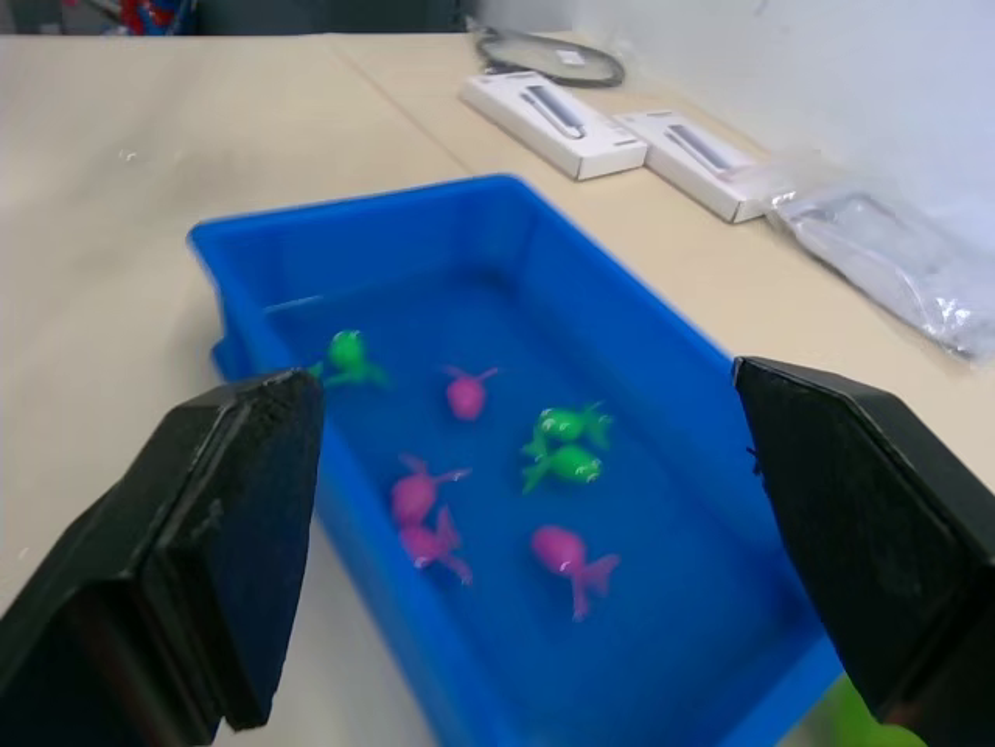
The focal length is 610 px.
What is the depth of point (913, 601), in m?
0.06
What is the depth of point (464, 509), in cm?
26.3
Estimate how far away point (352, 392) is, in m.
0.30
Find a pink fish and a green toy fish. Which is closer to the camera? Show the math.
Pink fish: pixel (562, 551), depth: about 24.9 cm
Green toy fish: pixel (557, 424), depth: about 29.4 cm
Depths: 24.9 < 29.4
Closer: pink fish
